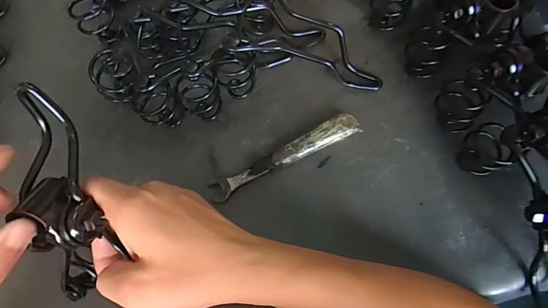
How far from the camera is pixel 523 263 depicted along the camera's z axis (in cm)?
31.5

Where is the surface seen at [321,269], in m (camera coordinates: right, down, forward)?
(0.034, 0.082, 0.244)

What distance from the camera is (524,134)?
290 mm

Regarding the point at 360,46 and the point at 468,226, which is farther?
the point at 360,46

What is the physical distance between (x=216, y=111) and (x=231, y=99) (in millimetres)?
25

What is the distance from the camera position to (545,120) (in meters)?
0.280

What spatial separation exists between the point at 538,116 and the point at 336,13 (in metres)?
0.241

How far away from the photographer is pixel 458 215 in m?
0.339

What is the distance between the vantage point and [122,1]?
416 mm

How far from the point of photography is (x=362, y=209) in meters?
0.345

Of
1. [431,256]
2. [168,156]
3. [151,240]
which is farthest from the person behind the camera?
[168,156]

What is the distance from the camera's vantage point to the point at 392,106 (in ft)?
1.236

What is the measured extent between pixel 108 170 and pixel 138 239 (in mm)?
184

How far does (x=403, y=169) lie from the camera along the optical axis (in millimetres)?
356

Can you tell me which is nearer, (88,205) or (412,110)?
(88,205)

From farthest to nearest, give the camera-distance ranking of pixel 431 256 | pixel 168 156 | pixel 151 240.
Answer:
pixel 168 156 → pixel 431 256 → pixel 151 240

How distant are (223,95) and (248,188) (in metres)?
0.109

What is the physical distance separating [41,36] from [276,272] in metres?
0.411

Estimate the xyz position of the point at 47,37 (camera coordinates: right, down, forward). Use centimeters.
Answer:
(-27.8, -14.4, 42.0)

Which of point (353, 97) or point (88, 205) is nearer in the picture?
point (88, 205)

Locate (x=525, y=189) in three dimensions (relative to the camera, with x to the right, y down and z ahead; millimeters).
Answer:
(242, 34, 329)

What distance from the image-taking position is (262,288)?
0.227 meters

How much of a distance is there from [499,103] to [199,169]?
30.3cm
